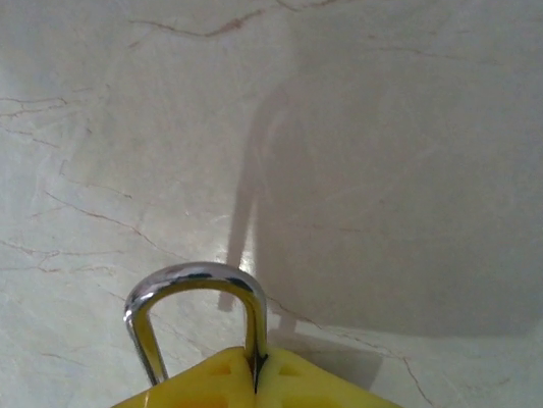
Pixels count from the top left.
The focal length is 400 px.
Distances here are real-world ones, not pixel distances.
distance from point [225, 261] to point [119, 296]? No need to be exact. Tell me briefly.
Close to 4 cm.
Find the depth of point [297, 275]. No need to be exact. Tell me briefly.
About 10 cm.
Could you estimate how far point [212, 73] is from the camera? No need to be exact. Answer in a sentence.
It's about 9 cm away.
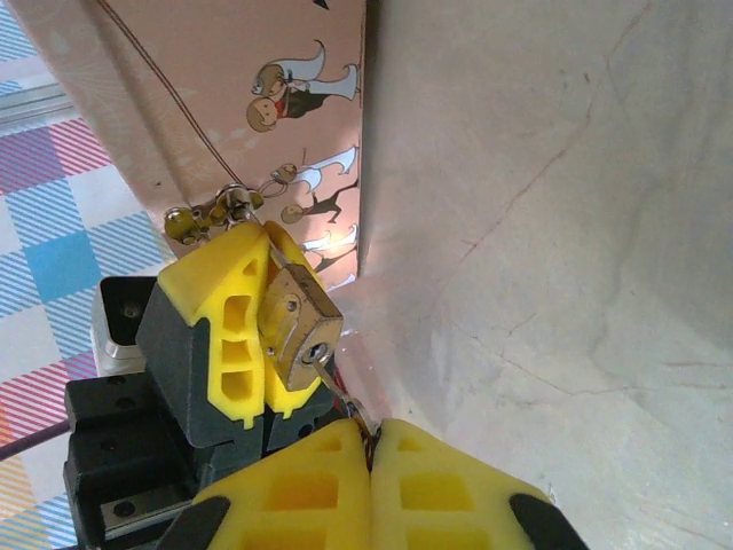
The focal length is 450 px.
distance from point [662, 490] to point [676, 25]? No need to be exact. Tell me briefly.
Close to 10 cm.
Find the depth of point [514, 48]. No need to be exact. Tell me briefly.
About 10 cm.
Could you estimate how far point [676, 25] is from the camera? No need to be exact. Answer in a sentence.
It's about 7 cm away.
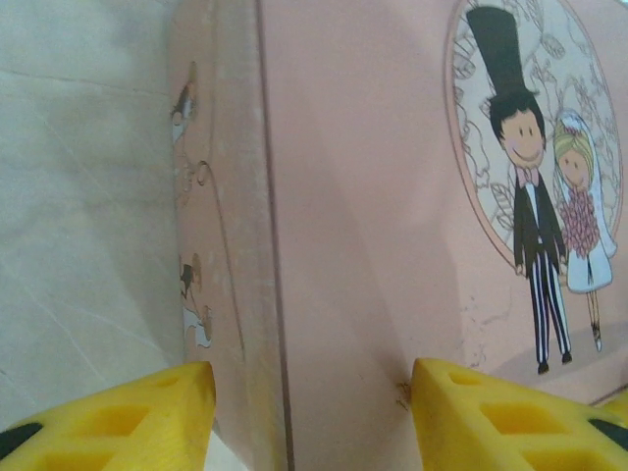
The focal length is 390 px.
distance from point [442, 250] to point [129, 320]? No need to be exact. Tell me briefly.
Close to 11 cm.
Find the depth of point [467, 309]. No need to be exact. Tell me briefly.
About 11 cm.
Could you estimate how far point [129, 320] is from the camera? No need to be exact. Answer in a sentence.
It's about 14 cm away.
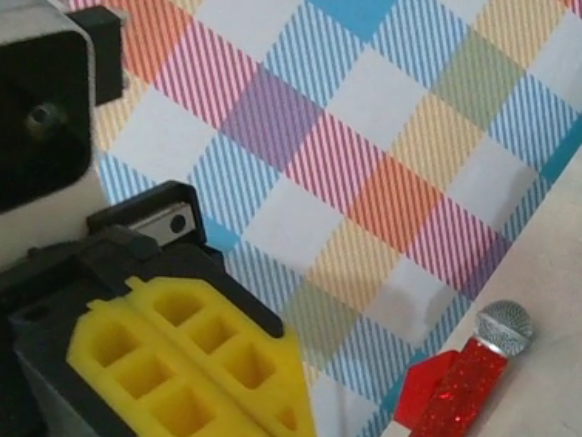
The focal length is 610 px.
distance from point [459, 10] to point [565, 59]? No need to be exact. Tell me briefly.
Close to 14 cm.
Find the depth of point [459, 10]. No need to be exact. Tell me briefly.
About 71 cm.
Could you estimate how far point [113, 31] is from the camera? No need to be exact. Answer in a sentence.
It's about 14 cm away.
